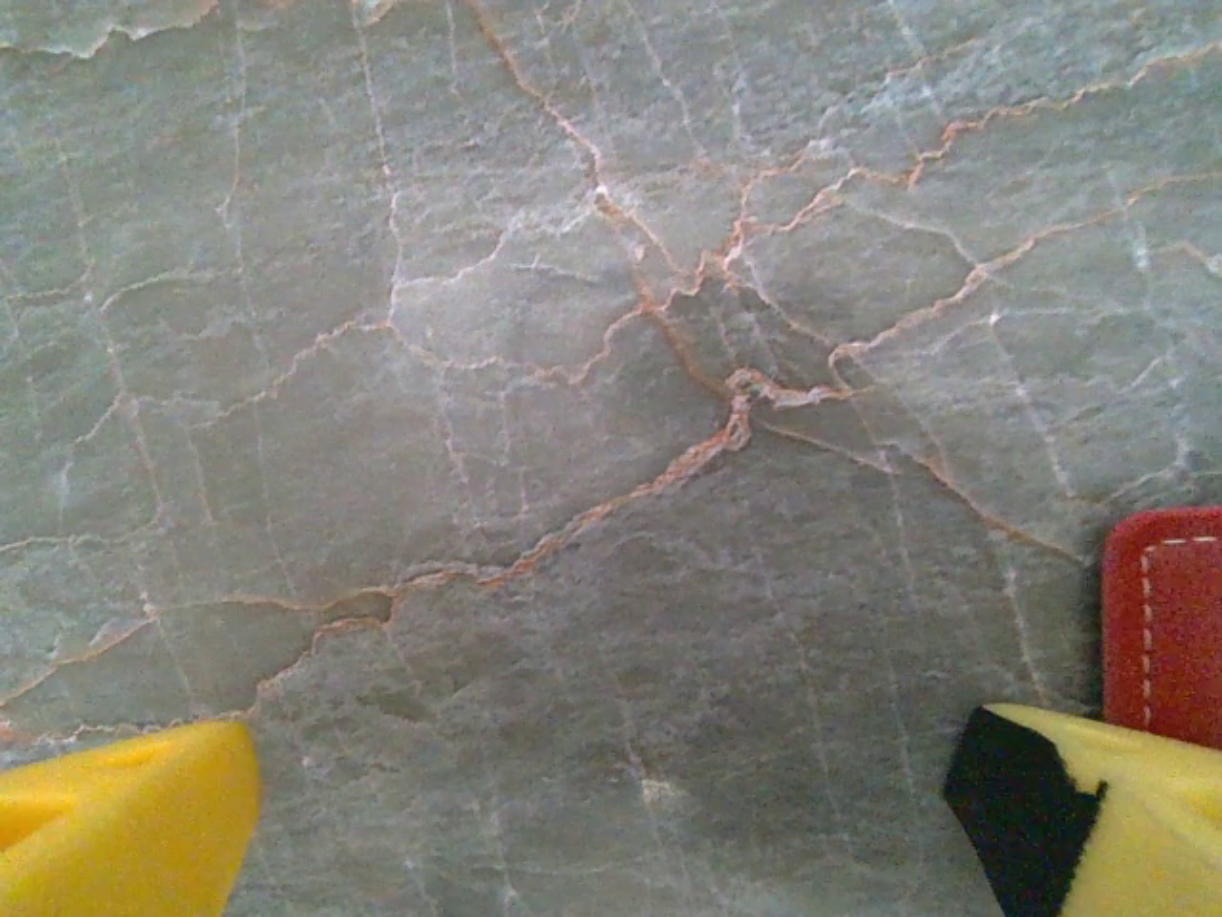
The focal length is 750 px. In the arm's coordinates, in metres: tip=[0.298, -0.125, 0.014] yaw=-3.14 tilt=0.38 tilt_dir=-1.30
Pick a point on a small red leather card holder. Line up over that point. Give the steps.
Small red leather card holder: at (1165, 553)
Spot straight below the gripper: (615, 721)
Gap right in the picture ≈ 0.062 m
Gap up in the picture ≈ 0.025 m
Picture right, in the arm's axes = (cos(yaw), sin(yaw)) = (cos(-3.14), sin(-3.14)) = (-1.000, -0.002)
Picture up, in the arm's axes = (-sin(yaw), cos(yaw)) = (0.002, -1.000)
Move = gap right × picture right + gap up × picture up = 0.062 × (-1.000, -0.002) + 0.025 × (0.002, -1.000) = (-0.062, -0.025) m
New position = tip + move = (0.298, -0.125) + (-0.062, -0.025) = (0.236, -0.150) m
Distance to move = √((-0.062)² + (-0.025)²) = 0.067 m
Lined up before moving (within 0.02 m)? 0.067 ≥ 0.02, so no
